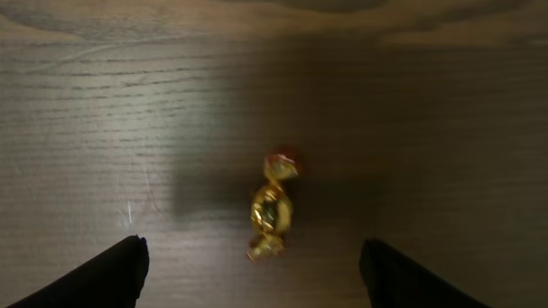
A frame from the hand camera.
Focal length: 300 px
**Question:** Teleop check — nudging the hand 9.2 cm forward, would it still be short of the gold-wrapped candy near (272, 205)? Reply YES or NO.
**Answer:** NO.

